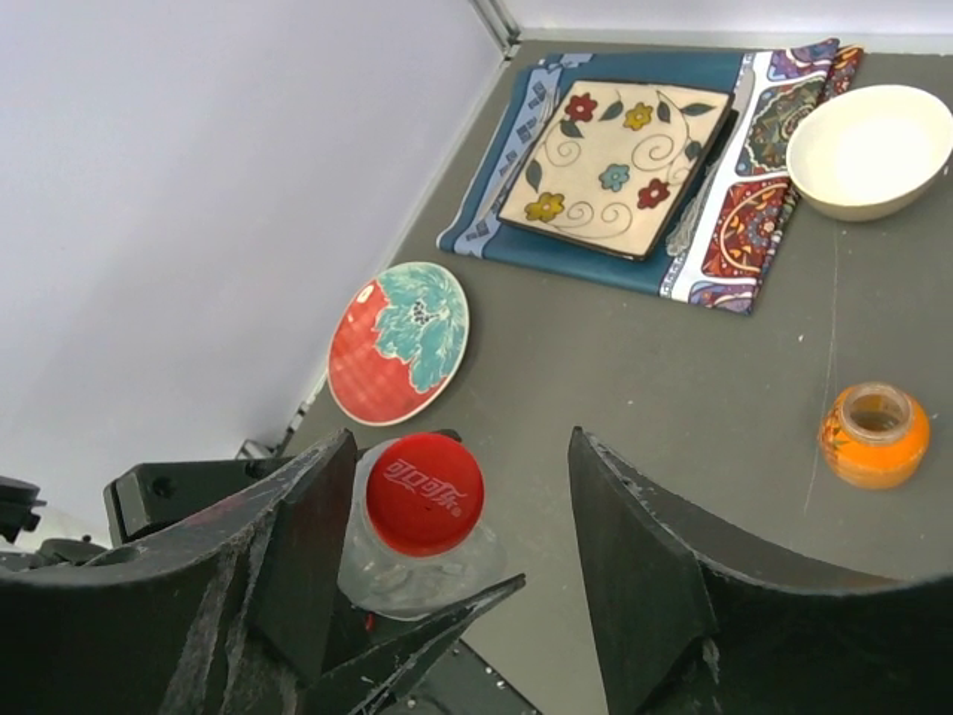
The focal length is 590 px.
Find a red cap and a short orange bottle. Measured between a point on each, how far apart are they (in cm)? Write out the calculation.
Red cap: at (425, 483), depth: about 14.6 cm
Short orange bottle: at (874, 431), depth: about 39.1 cm
Gap across the image: about 28.3 cm
Depth gap = 39.1 - 14.6 = 24.5 cm
Total distance = sqrt(gap across the image^2 + depth gap^2) = sqrt(28.3^2 + 24.5^2) = 37.4 cm
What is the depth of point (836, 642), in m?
0.047
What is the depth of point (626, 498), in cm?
9.9
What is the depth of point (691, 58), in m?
0.671
